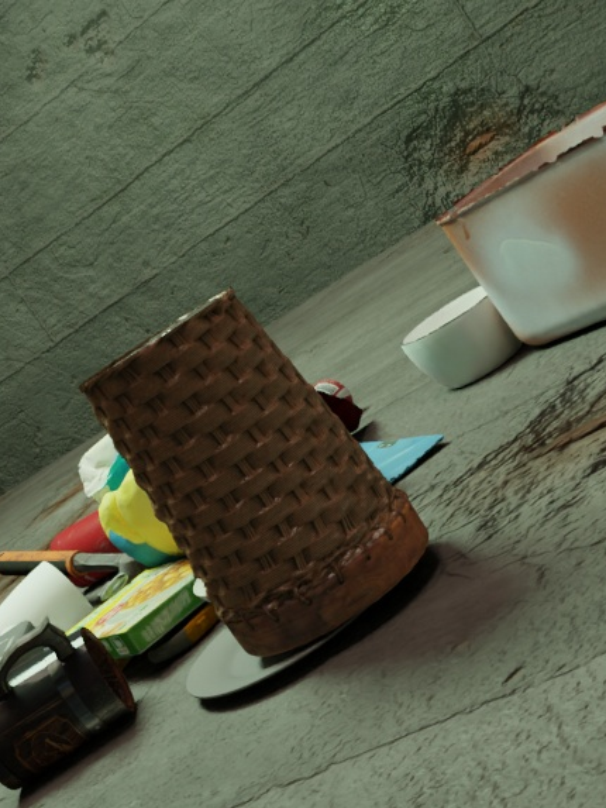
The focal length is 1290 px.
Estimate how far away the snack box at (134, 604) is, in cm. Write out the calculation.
Endpoints: (68, 633), (188, 562)
Actual size: about 11.9 cm
Size in the image = sqrt((188 - 68)^2 + (633 - 562)^2) = 139 px
Depth = focal length * actual size / size in the image = 1290 * 11.9 / 139 = 110.4 cm
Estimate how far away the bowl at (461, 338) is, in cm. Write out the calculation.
Endpoints: (419, 369), (500, 314)
Actual size: about 9.6 cm
Size in the image = sqrt((500 - 419)^2 + (369 - 314)^2) = 98 px
Depth = focal length * actual size / size in the image = 1290 * 9.6 / 98 = 126.4 cm
